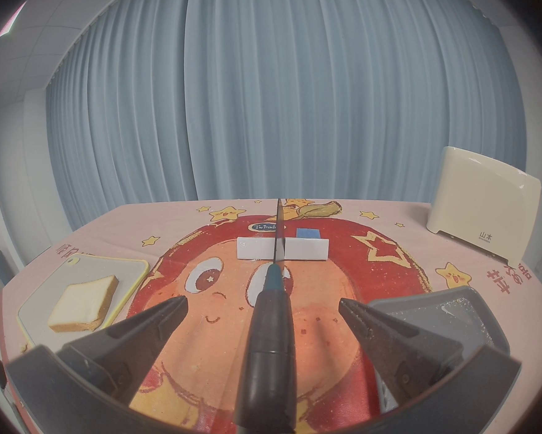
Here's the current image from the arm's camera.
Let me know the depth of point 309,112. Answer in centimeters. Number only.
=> 72.4
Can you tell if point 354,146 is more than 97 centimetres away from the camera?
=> No
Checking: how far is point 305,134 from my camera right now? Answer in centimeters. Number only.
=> 77.3
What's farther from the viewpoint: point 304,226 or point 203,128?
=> point 203,128
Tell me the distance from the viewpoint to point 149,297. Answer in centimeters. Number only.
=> 13.9
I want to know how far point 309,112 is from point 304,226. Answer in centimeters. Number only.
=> 71.7
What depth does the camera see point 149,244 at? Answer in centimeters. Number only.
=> 24.0
